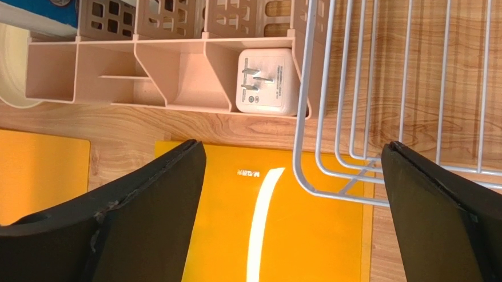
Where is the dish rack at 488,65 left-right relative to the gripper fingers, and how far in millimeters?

165 mm to the right

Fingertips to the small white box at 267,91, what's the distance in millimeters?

172 mm

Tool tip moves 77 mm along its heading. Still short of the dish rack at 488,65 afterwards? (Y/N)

Y

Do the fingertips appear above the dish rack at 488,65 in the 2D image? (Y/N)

N

